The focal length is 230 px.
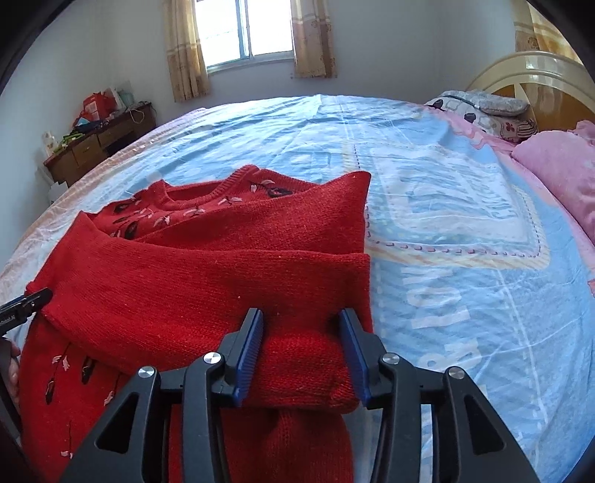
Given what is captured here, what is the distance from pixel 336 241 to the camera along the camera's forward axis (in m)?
0.14

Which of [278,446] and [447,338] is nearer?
[278,446]

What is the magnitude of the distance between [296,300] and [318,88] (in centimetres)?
200.7

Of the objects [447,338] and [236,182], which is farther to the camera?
[236,182]

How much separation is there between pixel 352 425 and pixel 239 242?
13.6 cm

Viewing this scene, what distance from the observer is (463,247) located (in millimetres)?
161

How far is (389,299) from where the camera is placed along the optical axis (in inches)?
5.32

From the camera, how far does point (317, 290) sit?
0.12 metres

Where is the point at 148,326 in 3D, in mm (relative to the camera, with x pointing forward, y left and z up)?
(108, 89, -49)

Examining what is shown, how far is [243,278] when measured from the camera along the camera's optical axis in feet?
0.42

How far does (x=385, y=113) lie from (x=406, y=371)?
72.0 centimetres

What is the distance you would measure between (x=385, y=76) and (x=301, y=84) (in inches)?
27.97

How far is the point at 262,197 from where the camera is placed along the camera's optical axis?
0.22m

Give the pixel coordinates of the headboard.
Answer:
[538, 74]

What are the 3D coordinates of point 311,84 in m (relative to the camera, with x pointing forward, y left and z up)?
(1.605, -0.112, 1.329)

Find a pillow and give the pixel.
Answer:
(483,107)

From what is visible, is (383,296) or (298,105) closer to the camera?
(383,296)

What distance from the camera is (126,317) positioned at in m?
0.11

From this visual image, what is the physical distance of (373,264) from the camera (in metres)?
0.16
